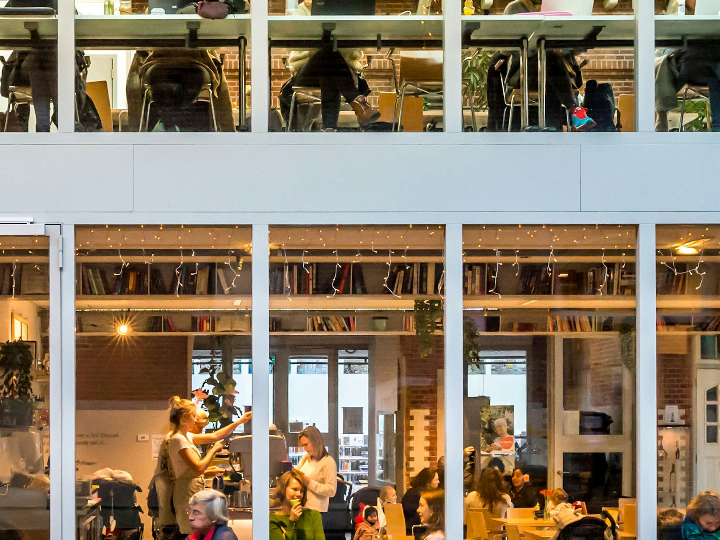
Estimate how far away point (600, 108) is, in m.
9.219
